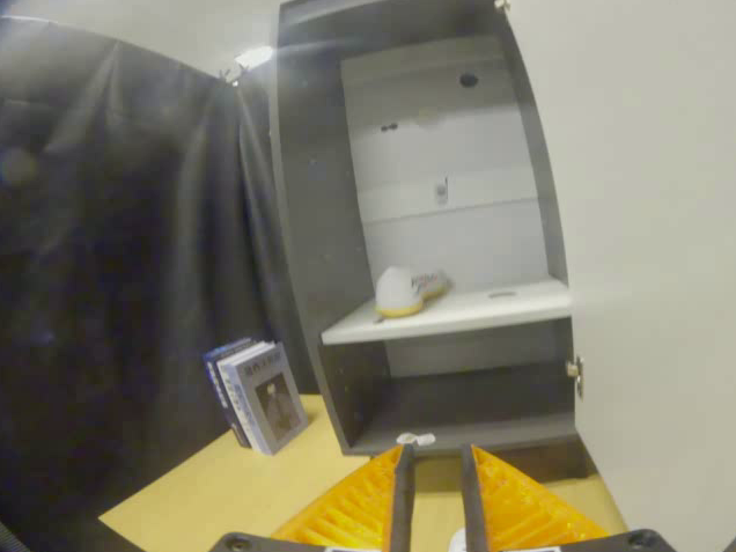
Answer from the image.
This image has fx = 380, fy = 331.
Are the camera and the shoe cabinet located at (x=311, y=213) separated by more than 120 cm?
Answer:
no
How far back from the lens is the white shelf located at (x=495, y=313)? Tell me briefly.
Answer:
45.3 cm.
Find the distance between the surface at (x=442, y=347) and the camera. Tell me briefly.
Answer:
I'd estimate 74.9 cm.
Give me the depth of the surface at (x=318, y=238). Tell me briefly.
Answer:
It's roughly 55.4 cm from the lens.
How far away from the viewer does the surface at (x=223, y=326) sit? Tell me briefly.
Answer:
About 103.7 cm from the camera.
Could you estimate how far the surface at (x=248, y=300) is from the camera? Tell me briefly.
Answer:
About 113.4 cm.
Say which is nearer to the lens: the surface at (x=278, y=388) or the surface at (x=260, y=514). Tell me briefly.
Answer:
The surface at (x=260, y=514), it seems.
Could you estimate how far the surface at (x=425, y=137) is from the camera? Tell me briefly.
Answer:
It's roughly 69.7 cm from the lens.
